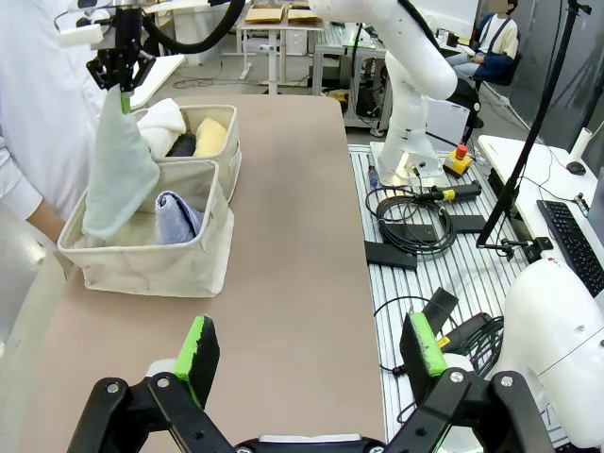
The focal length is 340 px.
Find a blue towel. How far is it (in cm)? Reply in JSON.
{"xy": [179, 222], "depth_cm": 47.5}
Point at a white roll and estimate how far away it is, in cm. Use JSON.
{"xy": [586, 136], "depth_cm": 98.9}
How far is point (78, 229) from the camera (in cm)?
56.7
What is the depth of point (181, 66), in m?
3.865
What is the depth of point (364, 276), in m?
0.619
